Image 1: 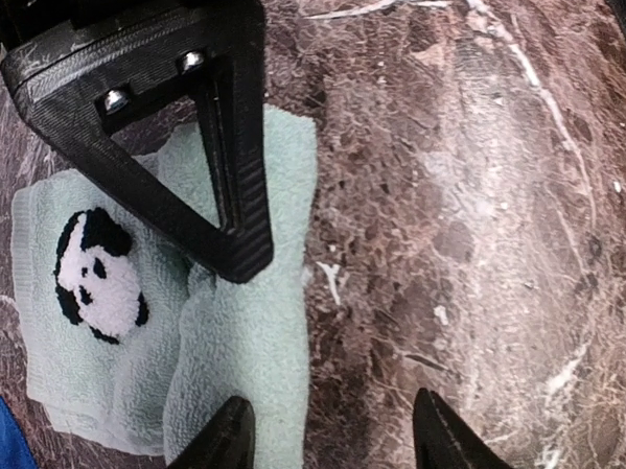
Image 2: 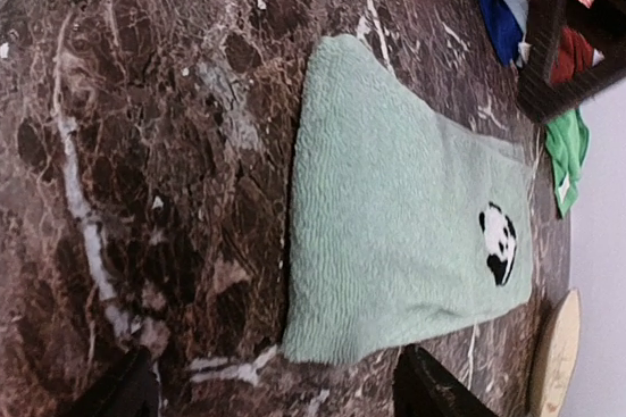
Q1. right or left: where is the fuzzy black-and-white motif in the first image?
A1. left

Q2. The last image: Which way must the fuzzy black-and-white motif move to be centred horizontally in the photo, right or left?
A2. left

